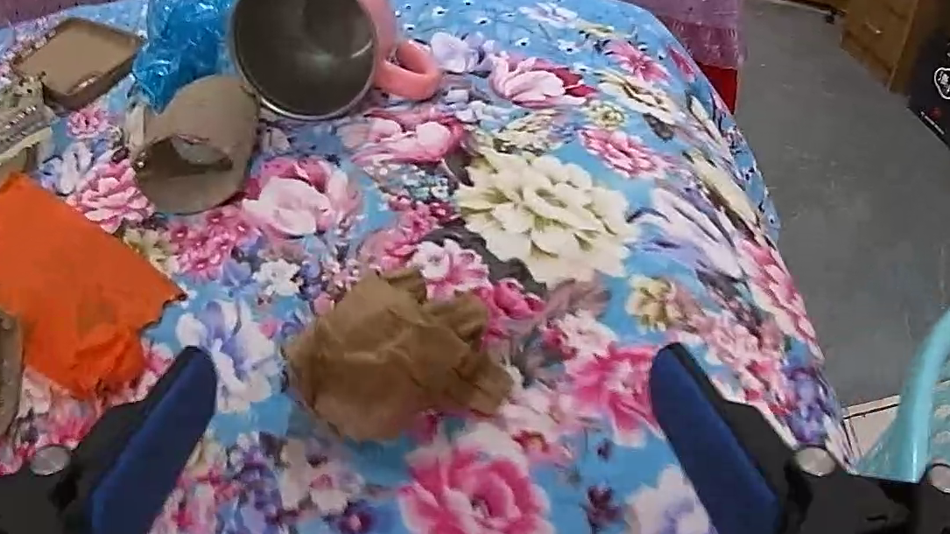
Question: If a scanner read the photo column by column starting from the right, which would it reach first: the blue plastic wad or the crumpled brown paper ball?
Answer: the crumpled brown paper ball

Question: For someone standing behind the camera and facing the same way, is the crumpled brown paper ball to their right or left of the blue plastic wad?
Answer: right

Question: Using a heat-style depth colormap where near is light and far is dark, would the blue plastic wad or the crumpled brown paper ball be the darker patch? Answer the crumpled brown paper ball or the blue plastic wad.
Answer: the blue plastic wad

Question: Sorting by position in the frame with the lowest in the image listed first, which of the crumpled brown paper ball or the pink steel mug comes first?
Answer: the crumpled brown paper ball

